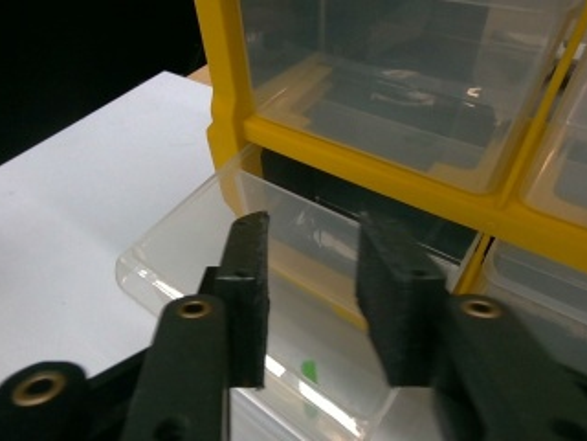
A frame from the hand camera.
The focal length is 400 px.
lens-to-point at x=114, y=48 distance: 111.7 cm
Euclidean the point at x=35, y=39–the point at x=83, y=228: 87.9 cm
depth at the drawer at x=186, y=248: 17.8 cm
